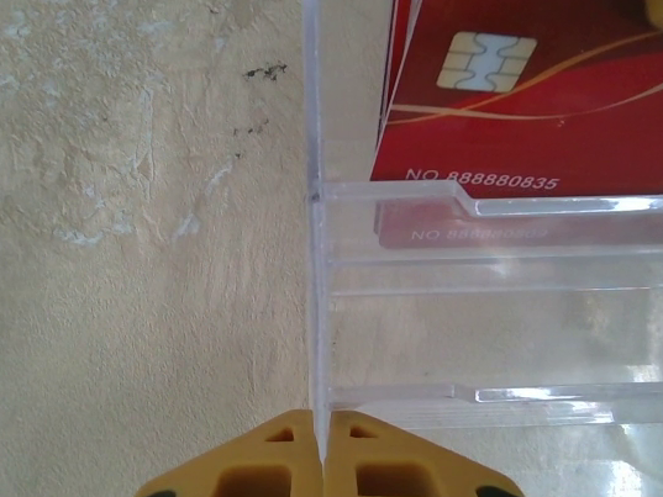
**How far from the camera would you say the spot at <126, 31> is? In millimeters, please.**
I'd estimate 138 millimeters.

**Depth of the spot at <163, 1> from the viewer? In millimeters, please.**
Looks like 139 millimeters.

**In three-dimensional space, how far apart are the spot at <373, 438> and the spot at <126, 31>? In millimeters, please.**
The distance is about 130 millimeters.

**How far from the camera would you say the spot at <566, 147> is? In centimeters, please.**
7.7 centimeters, roughly.

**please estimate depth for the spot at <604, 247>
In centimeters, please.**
The spot at <604, 247> sits about 13.2 centimeters away.

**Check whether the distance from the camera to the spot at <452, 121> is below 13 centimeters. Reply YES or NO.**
YES.

